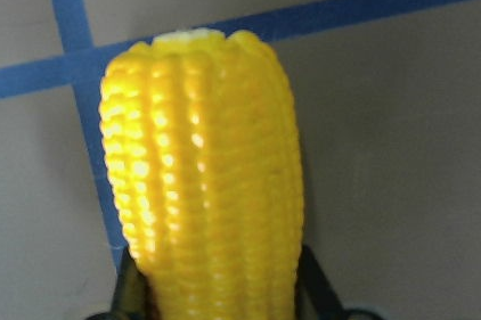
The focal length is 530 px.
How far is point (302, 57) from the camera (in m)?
0.169
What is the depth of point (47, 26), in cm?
16.7
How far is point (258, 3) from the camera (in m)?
0.167
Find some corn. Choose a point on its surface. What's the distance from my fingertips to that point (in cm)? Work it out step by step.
Where the fingertips would meet: pixel (214, 277), depth ≈ 16.0 cm
Corn: pixel (200, 131), depth ≈ 12.4 cm
Forward = object depth - fingertip depth = 12.4 - 16.0 = -3.6 cm
Right of the fingertips ≈ -0.6 cm
Down from the fingertips ≈ -4.8 cm
Distance = √(forward² + right² + down²) = √((-3.6)² + (-0.6)² + (-4.8)²) = 6.0 cm
